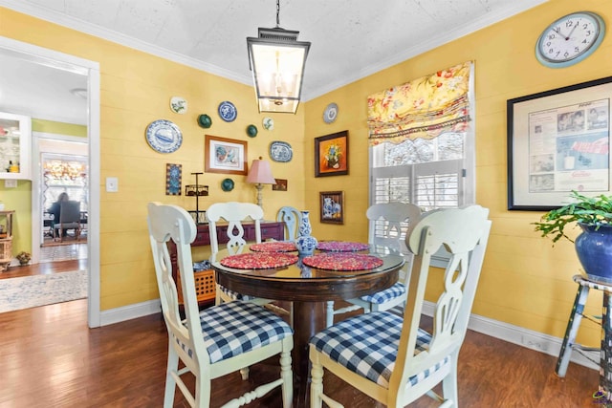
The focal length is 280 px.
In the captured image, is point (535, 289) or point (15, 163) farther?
point (15, 163)

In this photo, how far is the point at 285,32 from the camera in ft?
4.99

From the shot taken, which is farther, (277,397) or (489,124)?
(489,124)

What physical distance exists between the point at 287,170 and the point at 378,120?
1361mm

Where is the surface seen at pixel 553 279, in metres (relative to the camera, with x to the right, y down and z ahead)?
(1.73, 0.53, 1.99)

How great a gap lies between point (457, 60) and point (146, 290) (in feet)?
11.6

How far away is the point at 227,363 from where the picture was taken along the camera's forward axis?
114cm

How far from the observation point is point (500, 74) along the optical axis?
7.28 feet

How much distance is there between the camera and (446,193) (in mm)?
2518

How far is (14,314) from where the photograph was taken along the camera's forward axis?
2.62 m

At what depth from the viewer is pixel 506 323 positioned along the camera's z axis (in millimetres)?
2217

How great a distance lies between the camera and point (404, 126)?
109 inches

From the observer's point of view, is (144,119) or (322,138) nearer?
(144,119)

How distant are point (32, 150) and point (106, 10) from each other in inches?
141

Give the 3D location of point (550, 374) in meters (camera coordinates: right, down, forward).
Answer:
(1.52, 1.06, 1.76)

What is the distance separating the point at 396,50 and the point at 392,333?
263cm

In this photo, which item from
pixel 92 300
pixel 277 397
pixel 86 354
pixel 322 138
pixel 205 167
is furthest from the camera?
pixel 322 138

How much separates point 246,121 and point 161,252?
2493mm

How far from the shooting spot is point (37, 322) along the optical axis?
2.47m

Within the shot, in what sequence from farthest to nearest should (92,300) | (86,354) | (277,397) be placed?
(92,300)
(86,354)
(277,397)

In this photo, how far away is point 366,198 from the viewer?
10.5 ft

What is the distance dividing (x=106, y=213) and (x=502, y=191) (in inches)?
131

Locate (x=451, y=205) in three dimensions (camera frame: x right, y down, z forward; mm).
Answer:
(1280, 17, 2490)
